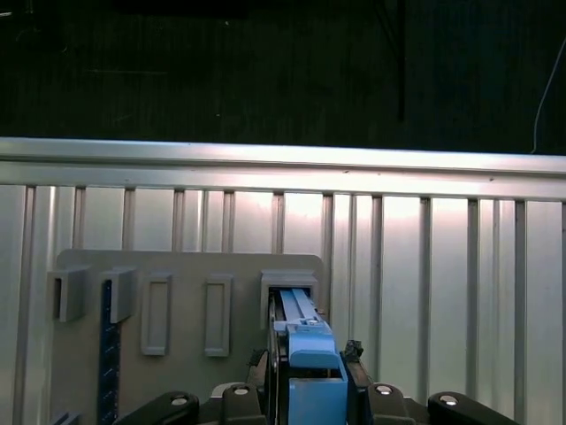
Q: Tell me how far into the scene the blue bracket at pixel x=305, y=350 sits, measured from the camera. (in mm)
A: 133 millimetres
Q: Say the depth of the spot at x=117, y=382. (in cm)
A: 26.2 centimetres
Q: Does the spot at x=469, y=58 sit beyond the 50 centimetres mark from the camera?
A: yes
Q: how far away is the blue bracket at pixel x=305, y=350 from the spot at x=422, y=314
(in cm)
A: 18.3 centimetres
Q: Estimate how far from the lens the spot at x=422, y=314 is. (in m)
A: 0.281 metres
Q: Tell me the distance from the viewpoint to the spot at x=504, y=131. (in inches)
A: 43.9 inches
